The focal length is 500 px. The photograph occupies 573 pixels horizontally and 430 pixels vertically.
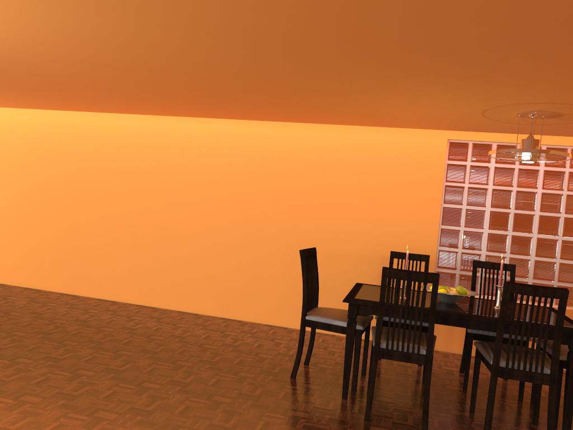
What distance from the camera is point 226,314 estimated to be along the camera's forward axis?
4469 millimetres

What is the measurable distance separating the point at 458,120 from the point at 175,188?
8.43 ft

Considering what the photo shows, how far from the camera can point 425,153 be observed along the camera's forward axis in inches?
160

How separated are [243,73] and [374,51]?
79 centimetres

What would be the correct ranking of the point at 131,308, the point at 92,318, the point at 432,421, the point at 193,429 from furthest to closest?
the point at 131,308, the point at 92,318, the point at 432,421, the point at 193,429

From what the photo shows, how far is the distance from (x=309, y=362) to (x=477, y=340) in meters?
1.11

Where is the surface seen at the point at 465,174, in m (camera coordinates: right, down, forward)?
(1.44, -0.32, 4.00)

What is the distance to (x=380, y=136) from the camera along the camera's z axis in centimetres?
415

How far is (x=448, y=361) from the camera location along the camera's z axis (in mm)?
3743

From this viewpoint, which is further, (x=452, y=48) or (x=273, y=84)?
(x=273, y=84)

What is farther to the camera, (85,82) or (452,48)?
(85,82)

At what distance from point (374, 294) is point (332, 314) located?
291 mm

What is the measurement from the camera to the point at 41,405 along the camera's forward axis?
2389 mm

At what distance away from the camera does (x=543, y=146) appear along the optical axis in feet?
12.7

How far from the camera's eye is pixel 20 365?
2870 mm

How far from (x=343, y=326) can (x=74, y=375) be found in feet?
5.14

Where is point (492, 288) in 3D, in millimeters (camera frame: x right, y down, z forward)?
(1437, 509, 3458)

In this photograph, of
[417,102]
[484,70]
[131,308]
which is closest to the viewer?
[484,70]

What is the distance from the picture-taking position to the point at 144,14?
1812 millimetres

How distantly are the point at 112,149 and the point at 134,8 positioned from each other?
3.19 meters

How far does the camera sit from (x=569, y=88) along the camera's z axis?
2253 millimetres

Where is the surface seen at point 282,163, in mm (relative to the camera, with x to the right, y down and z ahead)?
(-32, -453, 4347)

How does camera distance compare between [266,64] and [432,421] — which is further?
[432,421]
